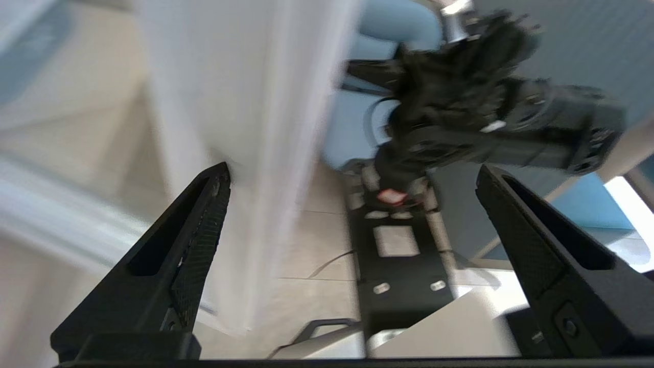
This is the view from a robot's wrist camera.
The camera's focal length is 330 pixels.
- does the point at column 348, row 287 sit closer to the lens than the point at column 394, row 221 does
= No
- Okay, the point at column 493, row 323 versus the point at column 343, row 351: which one's closer to the camera?
= point at column 493, row 323
- Report the depth value at the point at column 344, row 270. (Unit: inches)
= 56.8
- Compare the depth of the point at column 307, row 214 and the point at column 413, row 234. Which is farther?
= point at column 307, row 214
- Between the point at column 307, row 214 and the point at column 348, row 287, what's the distance? (Unit: inches)
= 15.2
- Report the point-to-point distance between the point at column 394, row 221 and the point at column 344, row 270. (Unit: inches)
= 38.2
